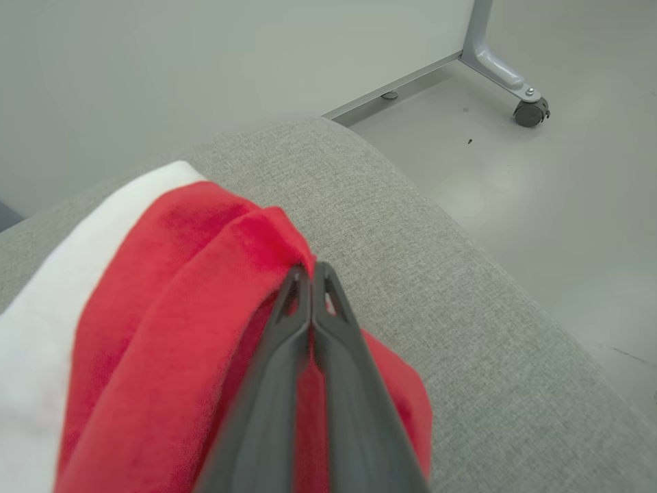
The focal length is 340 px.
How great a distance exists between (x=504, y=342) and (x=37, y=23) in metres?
0.510

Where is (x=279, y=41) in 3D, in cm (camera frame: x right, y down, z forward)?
(-7.2, -30.3, 49.0)

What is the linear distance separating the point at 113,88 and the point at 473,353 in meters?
0.501

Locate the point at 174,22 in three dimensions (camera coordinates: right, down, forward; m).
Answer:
(-0.190, -0.277, 0.396)

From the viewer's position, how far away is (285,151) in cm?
21.9

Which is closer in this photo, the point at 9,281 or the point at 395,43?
the point at 9,281

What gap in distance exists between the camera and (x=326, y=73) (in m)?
0.579

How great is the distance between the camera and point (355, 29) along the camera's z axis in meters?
0.545

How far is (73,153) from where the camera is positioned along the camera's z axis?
44.6 centimetres

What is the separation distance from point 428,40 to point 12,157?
70.8cm

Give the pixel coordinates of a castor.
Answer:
(528,113)

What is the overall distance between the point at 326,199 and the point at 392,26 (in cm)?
52.6

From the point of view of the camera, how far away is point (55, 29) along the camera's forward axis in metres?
0.336

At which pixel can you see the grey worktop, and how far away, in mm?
[409, 205], 198 mm

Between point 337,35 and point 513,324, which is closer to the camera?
point 513,324

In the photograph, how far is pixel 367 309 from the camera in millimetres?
168

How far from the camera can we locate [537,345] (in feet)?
0.528

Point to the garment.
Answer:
(155, 329)

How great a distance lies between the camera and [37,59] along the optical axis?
346 millimetres

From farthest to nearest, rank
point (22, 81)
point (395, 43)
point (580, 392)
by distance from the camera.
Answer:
1. point (395, 43)
2. point (22, 81)
3. point (580, 392)
